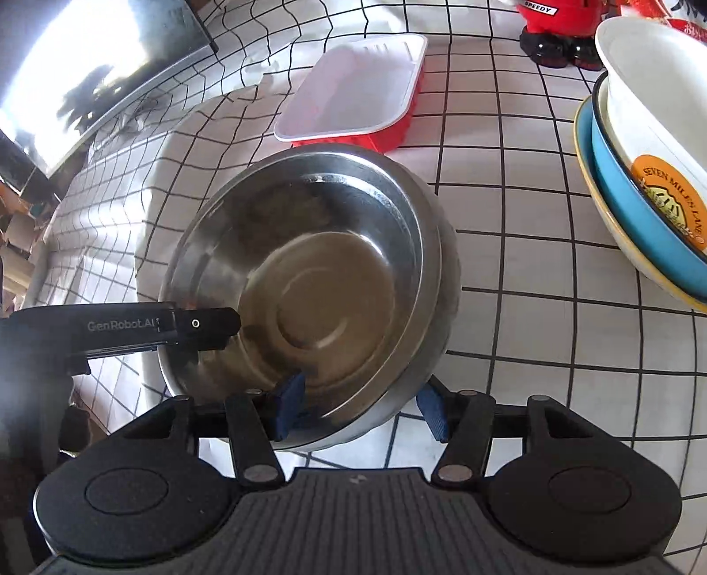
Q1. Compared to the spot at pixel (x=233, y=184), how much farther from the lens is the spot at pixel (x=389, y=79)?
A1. 108mm

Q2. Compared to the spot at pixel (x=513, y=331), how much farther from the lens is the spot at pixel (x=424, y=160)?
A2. 61mm

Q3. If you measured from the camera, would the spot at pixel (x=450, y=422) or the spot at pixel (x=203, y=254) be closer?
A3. The spot at pixel (x=450, y=422)

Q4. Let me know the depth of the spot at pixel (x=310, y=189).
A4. 177mm

